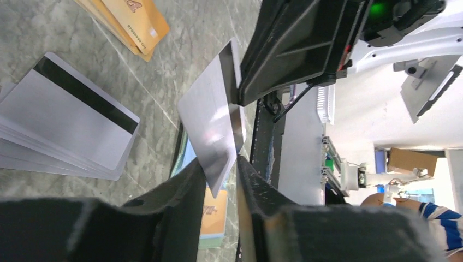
How far does the silver-grey credit card near column 210, row 123 sit from the gripper fingertips? (in meters)
Answer: ~0.034 m
